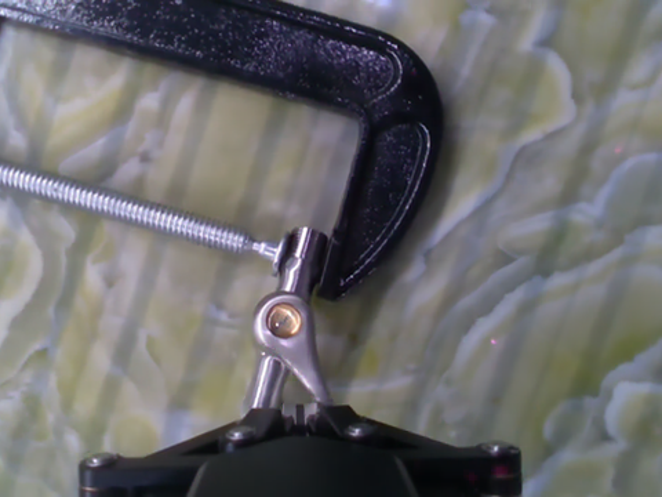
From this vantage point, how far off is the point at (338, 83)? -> ~313 mm
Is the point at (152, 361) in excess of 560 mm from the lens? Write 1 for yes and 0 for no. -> 0
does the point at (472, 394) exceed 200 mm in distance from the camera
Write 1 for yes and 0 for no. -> 1
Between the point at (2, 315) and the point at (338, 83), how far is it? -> ~223 mm
